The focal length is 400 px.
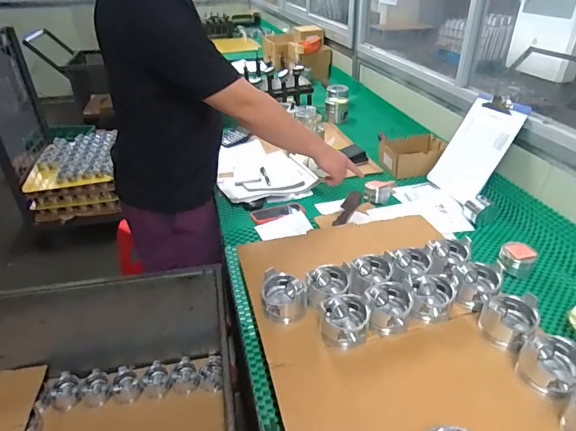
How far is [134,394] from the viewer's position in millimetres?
1372

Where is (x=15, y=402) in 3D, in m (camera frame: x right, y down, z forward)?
(-0.860, 0.591, 1.276)

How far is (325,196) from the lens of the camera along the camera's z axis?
1.416m

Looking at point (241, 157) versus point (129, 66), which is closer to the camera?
point (129, 66)

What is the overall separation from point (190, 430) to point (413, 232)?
97.0 cm

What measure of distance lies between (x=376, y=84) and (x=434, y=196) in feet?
4.762

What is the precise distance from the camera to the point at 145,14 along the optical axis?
3.452 ft

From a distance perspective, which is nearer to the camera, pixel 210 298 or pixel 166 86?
pixel 166 86

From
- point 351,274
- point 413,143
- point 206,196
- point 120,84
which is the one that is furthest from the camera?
point 413,143

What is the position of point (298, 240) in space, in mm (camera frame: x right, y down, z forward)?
(29, 65, 1066)

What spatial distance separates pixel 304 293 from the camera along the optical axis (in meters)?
0.800

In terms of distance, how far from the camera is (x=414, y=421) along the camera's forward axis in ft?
2.109

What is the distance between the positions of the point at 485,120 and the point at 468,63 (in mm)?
279

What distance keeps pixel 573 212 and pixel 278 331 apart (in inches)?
36.89

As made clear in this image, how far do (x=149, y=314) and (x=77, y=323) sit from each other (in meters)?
0.244

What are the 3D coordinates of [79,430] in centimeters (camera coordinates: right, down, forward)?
(-66.9, 69.2, 129.8)

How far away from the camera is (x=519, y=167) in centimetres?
128.9

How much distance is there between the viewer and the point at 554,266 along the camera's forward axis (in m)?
1.100

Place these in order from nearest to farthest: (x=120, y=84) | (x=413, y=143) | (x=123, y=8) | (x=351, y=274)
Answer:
1. (x=351, y=274)
2. (x=123, y=8)
3. (x=120, y=84)
4. (x=413, y=143)

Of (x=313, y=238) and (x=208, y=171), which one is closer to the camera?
(x=313, y=238)

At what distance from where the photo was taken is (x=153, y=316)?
142.4 centimetres

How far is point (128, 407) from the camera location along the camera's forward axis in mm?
1351

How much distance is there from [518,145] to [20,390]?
69.90 inches
